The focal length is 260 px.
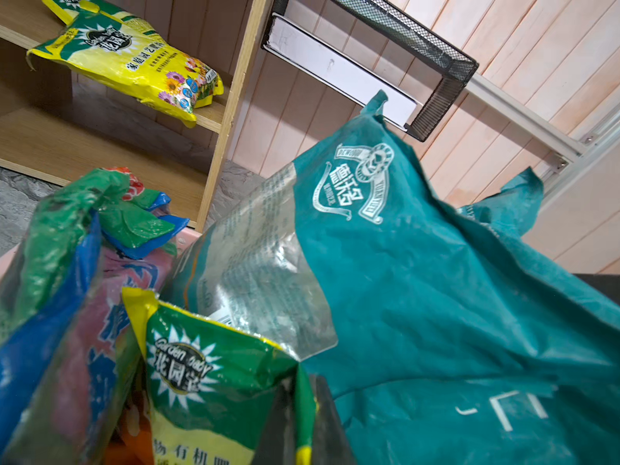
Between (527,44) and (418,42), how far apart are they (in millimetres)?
242

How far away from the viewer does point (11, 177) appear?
0.325 metres

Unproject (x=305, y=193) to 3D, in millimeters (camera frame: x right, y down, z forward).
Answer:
(-3, -22, 160)

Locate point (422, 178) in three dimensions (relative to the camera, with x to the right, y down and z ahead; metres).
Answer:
(0.054, -0.024, 0.127)

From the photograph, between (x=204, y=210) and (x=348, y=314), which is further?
(x=204, y=210)

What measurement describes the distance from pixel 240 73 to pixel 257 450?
1.036 feet

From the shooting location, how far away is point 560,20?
50.1cm

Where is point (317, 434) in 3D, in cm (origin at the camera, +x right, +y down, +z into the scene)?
(0.2, 4.6, 6.3)

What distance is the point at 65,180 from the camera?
1.103 ft

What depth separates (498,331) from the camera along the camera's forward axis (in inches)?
4.06

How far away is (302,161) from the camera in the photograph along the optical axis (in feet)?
0.662

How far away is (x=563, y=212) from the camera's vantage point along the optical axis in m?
0.589

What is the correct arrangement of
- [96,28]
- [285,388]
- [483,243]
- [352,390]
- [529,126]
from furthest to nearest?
1. [529,126]
2. [96,28]
3. [352,390]
4. [483,243]
5. [285,388]

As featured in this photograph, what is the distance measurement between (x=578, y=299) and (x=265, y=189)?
18.0 cm

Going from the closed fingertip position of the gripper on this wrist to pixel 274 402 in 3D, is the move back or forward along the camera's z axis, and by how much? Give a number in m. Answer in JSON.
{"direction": "back", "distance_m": 0.020}

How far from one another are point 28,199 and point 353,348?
1.407 ft

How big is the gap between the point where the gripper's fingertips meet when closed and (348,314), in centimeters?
4.3

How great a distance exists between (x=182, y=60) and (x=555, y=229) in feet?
2.499

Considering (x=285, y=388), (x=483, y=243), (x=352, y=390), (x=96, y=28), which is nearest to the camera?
(x=285, y=388)

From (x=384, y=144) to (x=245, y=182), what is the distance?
0.452m

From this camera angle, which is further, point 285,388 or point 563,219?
point 563,219

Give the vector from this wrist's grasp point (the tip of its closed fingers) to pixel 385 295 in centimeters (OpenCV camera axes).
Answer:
(3.8, -2.5, 2.7)

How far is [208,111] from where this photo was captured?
12.63 inches

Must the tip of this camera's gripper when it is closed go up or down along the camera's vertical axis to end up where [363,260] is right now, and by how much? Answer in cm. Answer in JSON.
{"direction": "up", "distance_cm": 3.9}

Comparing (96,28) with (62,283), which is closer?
(62,283)

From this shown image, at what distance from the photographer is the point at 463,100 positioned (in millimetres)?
563

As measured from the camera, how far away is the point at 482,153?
61.8 centimetres
